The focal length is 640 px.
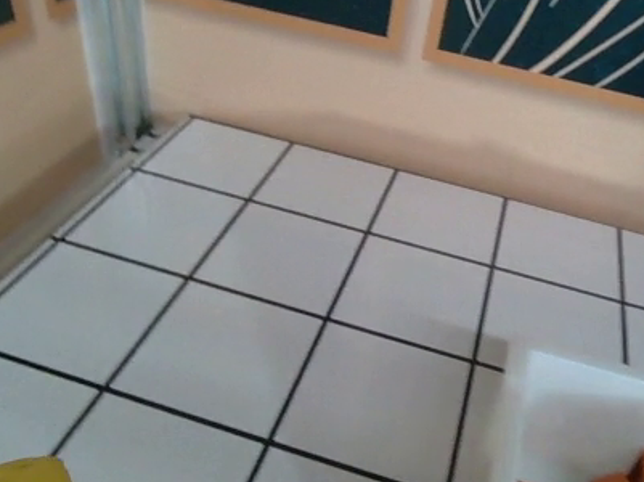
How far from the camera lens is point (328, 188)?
1.766 feet

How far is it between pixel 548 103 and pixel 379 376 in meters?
0.267

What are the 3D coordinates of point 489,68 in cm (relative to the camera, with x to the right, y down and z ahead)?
(13.3, -13.7, 49.9)

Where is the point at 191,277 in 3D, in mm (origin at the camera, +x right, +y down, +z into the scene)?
(-88, 25, 444)

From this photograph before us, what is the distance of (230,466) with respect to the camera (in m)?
0.334

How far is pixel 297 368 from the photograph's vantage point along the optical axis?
15.27 inches

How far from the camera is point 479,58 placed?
1.633 feet

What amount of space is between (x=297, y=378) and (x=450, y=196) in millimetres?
238

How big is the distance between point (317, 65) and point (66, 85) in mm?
211

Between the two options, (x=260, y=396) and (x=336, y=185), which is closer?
(x=260, y=396)

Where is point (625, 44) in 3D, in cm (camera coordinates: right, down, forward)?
(22.5, -14.6, 45.5)

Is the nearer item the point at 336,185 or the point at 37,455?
the point at 37,455

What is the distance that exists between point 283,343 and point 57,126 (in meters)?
0.297

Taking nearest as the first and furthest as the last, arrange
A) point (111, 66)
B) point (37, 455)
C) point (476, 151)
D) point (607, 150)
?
1. point (37, 455)
2. point (607, 150)
3. point (476, 151)
4. point (111, 66)

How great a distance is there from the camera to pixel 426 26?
497 mm

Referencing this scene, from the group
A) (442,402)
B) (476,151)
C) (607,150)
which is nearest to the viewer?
(442,402)

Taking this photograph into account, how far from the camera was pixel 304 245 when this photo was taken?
479 millimetres

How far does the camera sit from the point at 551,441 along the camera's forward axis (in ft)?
1.101

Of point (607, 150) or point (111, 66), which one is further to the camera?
point (111, 66)

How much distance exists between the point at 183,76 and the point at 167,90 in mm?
26

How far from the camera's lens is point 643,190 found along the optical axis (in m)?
0.510

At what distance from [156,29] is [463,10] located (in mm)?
273

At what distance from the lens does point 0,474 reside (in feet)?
0.284
